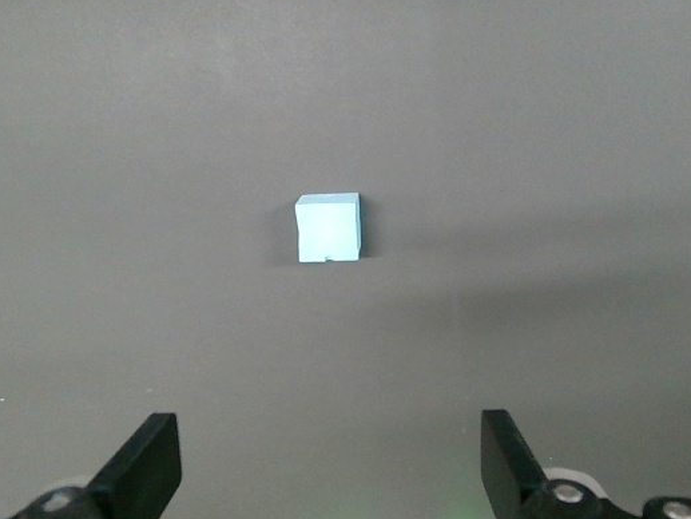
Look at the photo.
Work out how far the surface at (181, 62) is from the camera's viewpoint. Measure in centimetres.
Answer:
about 53.6cm
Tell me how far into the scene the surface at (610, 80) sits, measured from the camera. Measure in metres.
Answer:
about 0.512m
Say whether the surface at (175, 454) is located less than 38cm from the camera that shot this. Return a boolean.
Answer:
true
